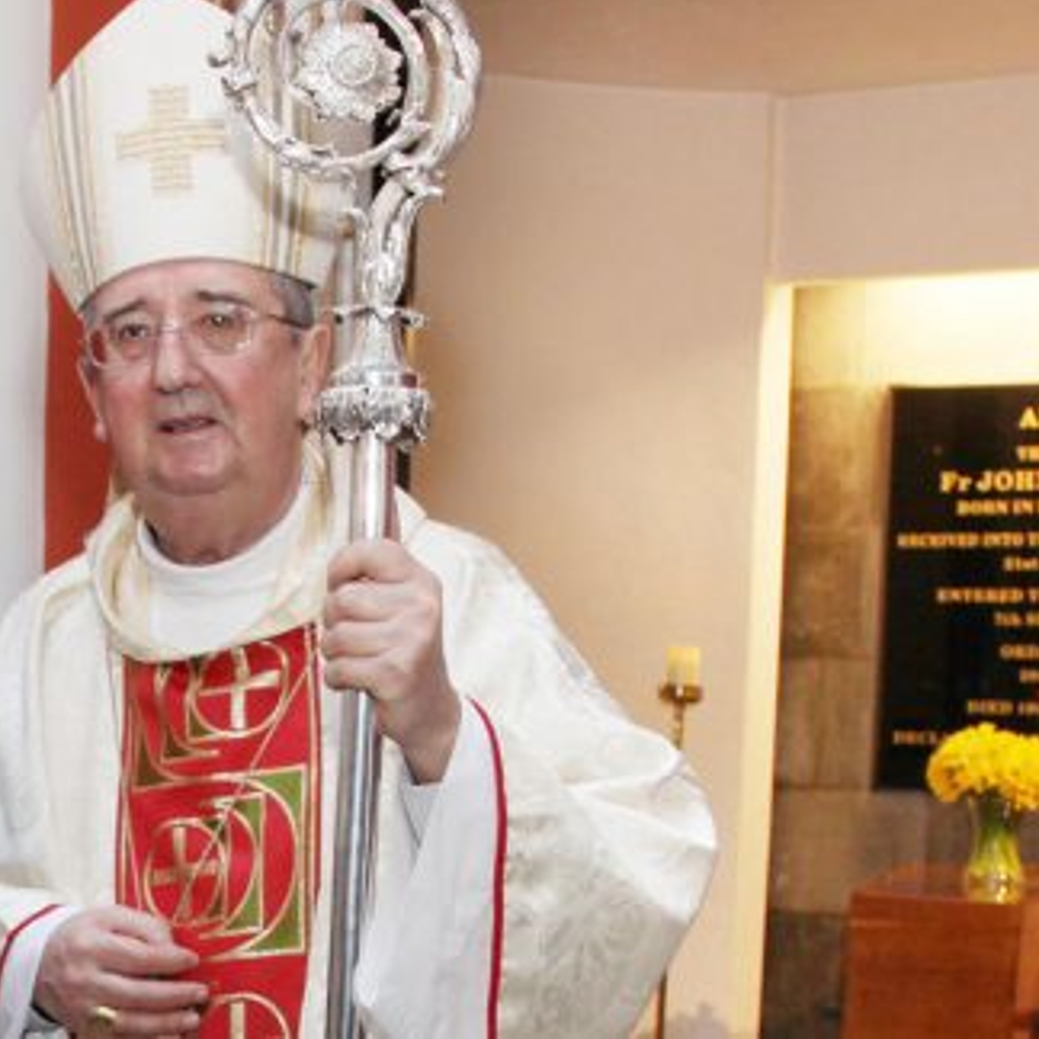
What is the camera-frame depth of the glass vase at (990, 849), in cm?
696.9
